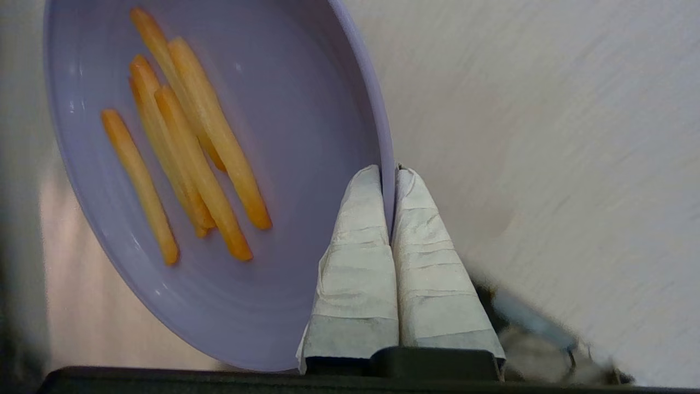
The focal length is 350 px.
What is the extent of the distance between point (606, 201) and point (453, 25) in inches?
4.70

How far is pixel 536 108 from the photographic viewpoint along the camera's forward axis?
17.4 centimetres

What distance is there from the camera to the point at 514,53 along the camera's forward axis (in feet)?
0.55

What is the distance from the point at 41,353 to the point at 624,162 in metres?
0.49

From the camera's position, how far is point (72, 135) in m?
0.20

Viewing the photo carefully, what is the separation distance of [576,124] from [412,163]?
83mm

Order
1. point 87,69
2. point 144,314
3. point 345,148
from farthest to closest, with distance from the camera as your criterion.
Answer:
point 144,314
point 87,69
point 345,148

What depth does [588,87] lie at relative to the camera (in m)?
0.17

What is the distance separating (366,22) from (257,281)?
14.4 centimetres

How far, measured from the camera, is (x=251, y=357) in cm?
17.8

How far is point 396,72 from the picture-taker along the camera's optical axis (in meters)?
0.18

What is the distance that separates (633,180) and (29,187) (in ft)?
1.34

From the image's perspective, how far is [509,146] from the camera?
0.18 m

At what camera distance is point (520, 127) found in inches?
7.04

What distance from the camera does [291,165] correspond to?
0.16 metres

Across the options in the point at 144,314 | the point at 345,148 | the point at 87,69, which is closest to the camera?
the point at 345,148

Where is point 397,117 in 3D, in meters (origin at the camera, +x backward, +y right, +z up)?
(-0.189, 0.025, 0.043)

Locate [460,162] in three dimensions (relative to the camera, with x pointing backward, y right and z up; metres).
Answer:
(-0.190, 0.059, 0.019)

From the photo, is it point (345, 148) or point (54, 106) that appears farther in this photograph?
point (54, 106)

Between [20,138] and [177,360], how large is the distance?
21.2 cm

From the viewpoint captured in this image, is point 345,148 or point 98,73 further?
point 98,73

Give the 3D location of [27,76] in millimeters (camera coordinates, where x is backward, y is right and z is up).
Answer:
(-249, -231, 86)
